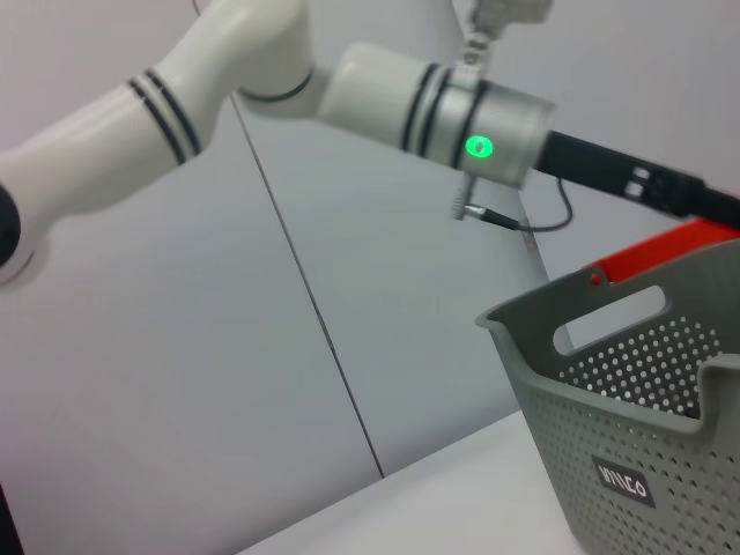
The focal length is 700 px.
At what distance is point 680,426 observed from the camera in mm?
332

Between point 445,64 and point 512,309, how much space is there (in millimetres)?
422

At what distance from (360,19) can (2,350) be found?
22.16 inches

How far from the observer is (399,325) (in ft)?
2.947

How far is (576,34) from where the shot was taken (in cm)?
70.4

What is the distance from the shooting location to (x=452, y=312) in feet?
2.999

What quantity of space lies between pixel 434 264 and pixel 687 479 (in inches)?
22.56

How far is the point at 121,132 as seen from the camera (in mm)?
419

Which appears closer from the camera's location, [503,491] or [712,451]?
[712,451]

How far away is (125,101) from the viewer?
0.422 meters

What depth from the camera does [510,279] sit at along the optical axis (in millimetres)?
928

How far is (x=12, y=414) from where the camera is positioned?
31.11 inches

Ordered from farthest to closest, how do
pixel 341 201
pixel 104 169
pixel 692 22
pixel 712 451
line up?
pixel 341 201 > pixel 692 22 > pixel 104 169 > pixel 712 451

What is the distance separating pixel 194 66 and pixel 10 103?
45.8cm

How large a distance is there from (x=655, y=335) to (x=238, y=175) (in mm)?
496

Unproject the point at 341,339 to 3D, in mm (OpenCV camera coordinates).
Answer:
(-45, 74, 880)

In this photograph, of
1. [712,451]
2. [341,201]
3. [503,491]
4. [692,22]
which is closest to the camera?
[712,451]

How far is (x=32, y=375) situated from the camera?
794 mm

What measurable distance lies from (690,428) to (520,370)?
170 mm

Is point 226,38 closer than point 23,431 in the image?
Yes

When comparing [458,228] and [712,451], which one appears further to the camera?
[458,228]

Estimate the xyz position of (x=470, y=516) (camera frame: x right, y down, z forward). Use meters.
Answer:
(0.089, 0.228, 0.679)

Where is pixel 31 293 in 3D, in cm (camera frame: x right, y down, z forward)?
(-38.6, 1.4, 78.9)
